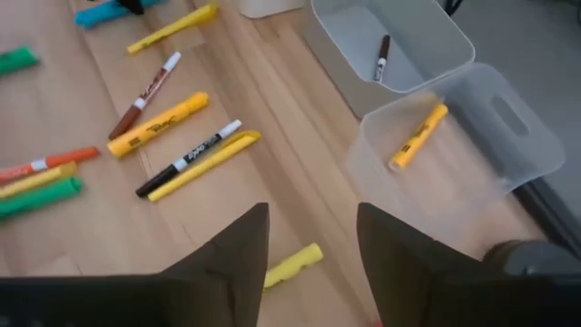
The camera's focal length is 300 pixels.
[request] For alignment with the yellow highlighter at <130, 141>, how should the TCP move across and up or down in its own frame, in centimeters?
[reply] 17.9 cm to the left / 3.0 cm down
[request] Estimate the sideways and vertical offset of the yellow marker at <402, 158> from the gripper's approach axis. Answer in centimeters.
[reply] 12.3 cm to the right / 5.8 cm down
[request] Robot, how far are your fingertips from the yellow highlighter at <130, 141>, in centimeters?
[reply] Approx. 27.4 cm
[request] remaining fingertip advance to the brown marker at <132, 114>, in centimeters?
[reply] Approx. 23.3 cm
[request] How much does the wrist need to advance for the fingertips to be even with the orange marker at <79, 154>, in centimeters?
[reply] Approx. 19.5 cm
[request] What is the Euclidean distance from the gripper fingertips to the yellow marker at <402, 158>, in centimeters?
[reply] Approx. 26.7 cm
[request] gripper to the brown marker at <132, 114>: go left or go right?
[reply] Left
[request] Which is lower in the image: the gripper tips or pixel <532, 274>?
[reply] Pixel <532, 274>
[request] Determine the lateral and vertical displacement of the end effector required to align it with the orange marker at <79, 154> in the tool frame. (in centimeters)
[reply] 23.0 cm to the left / 4.2 cm down
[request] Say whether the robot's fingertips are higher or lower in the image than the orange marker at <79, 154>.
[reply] Lower
